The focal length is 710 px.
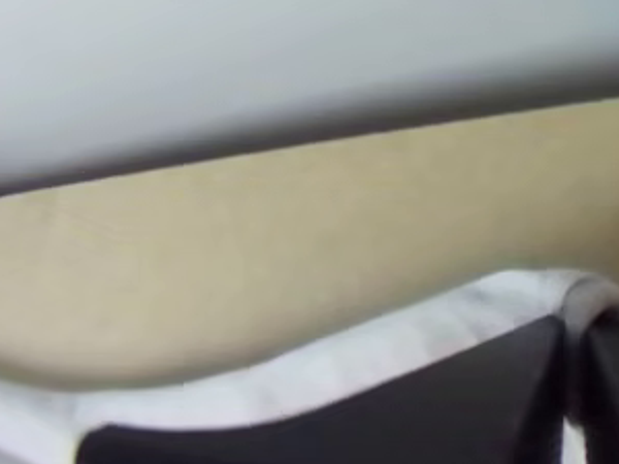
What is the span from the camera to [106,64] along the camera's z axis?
28.4 centimetres

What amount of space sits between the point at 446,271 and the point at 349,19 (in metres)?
0.094

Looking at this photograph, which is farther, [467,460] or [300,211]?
[300,211]

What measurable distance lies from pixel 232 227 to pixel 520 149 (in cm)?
10.2

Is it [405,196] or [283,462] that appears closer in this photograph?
[283,462]

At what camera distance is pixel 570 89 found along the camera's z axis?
0.225 m

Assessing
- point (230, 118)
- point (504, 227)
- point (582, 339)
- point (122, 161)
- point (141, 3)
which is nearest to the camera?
point (582, 339)

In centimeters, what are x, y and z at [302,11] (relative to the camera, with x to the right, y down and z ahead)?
(-0.5, -7.2, 22.9)

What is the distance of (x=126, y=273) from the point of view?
0.873 ft

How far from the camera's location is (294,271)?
21.4cm

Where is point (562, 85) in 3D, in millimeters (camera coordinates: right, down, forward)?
(84, -50, 224)

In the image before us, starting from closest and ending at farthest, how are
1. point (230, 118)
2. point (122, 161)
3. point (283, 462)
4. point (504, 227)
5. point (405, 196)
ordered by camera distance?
1. point (283, 462)
2. point (504, 227)
3. point (405, 196)
4. point (230, 118)
5. point (122, 161)

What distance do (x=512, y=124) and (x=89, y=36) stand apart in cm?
17.5

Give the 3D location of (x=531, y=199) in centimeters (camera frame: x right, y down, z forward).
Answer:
(5.7, -0.8, 17.5)

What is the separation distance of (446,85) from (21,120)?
0.736 feet

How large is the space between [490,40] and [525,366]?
0.539 ft

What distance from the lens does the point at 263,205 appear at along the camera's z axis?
0.235m

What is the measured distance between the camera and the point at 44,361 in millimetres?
279

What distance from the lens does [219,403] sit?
0.207m

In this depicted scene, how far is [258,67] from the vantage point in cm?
26.1

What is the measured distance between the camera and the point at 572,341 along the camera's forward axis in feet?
0.307

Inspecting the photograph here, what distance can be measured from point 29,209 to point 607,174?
0.280m
